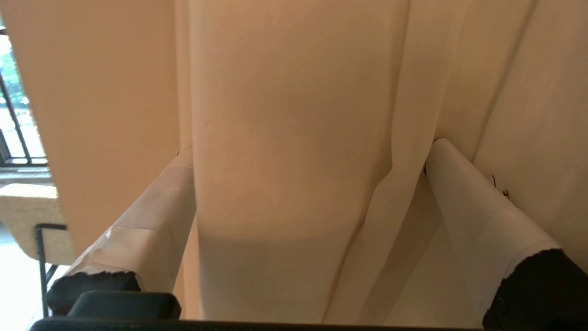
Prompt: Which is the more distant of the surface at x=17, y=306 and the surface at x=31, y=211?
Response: surface at x=17, y=306

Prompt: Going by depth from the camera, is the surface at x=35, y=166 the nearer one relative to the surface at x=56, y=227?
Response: No

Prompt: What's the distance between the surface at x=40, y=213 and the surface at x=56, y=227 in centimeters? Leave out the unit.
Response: 7.2

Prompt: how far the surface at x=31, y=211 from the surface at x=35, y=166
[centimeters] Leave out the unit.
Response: 109.3

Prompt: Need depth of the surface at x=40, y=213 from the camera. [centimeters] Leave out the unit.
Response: 97.5

